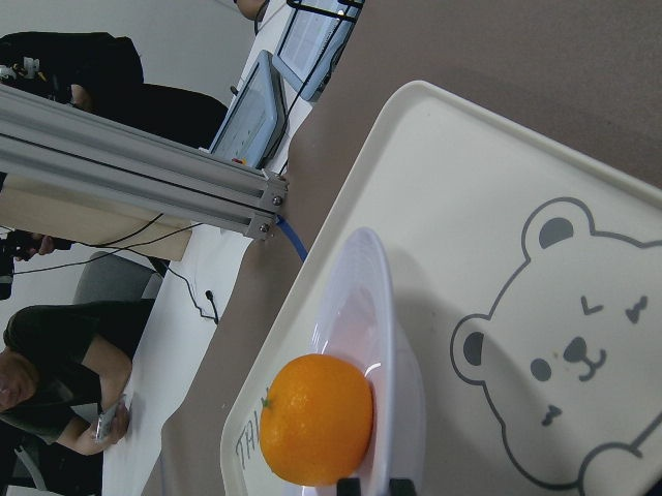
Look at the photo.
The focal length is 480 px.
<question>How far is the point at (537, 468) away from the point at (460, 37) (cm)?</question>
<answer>25.8 cm</answer>
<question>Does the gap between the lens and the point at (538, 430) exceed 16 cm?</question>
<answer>Yes</answer>
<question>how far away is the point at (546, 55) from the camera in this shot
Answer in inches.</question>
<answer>9.9 in</answer>
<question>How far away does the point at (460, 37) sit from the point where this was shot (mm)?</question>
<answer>314 mm</answer>
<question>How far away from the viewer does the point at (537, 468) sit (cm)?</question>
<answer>20.3 cm</answer>
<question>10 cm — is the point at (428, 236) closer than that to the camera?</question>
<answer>No</answer>
